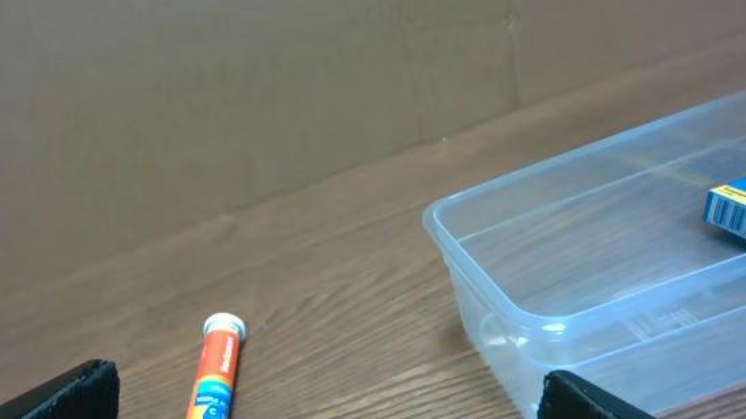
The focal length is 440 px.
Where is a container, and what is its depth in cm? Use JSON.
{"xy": [609, 287], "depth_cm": 31.3}
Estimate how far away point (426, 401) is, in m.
0.279
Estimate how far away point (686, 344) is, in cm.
20.4
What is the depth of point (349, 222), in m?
0.504
